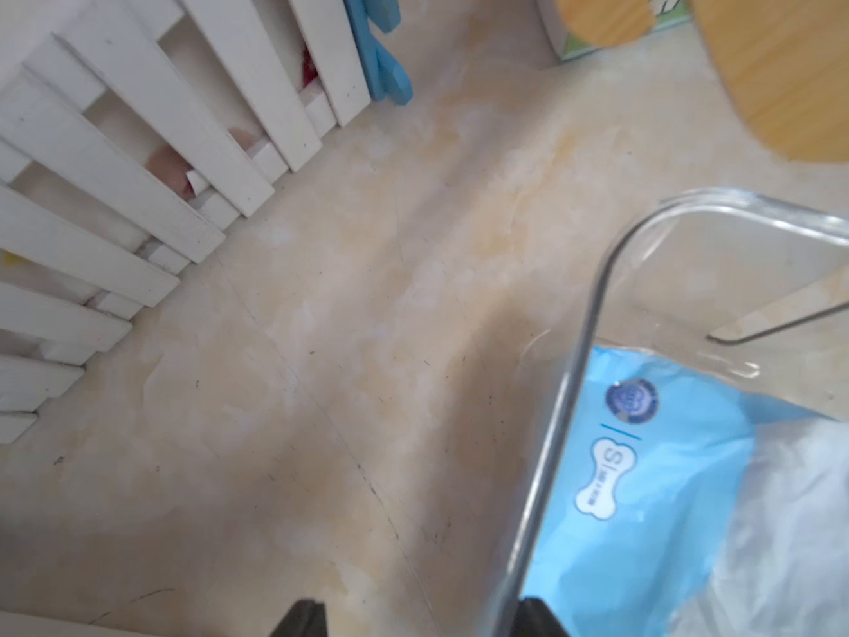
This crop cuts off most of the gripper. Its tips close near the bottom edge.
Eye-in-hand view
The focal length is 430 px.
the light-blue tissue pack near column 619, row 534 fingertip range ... 6.3 centimetres.
